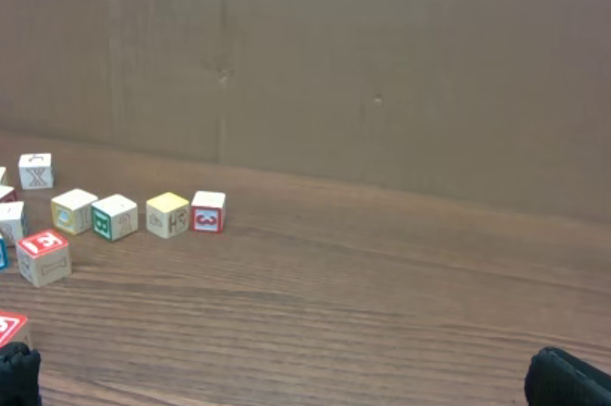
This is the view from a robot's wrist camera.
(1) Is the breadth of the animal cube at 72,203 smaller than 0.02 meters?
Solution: No.
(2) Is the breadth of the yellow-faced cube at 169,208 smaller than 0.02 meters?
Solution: No.
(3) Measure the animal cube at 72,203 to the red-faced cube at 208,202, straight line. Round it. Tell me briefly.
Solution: Around 0.12 meters.
